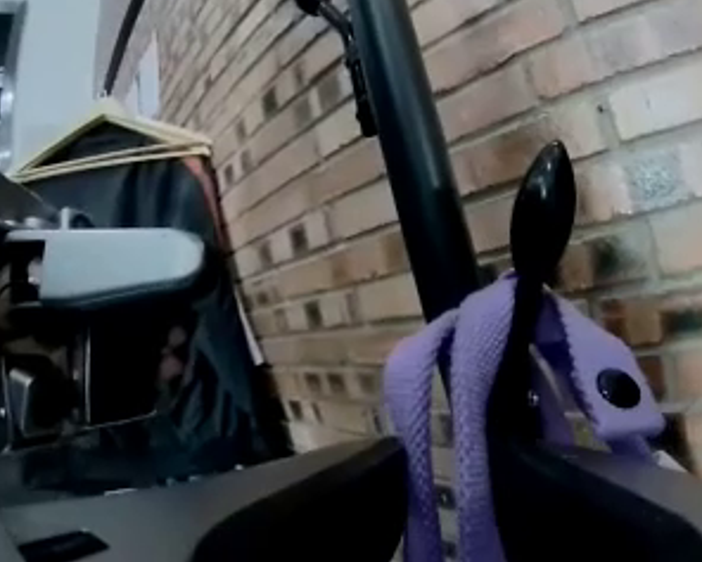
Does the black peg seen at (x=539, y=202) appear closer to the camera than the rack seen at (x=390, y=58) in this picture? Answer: yes
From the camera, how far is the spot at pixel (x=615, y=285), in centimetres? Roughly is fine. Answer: 26 centimetres
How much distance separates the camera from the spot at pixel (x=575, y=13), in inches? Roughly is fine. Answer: 9 inches
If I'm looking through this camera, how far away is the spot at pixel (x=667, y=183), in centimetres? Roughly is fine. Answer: 21 centimetres
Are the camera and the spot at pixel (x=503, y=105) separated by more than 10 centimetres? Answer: yes
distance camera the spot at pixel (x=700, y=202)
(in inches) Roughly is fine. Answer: 8 inches
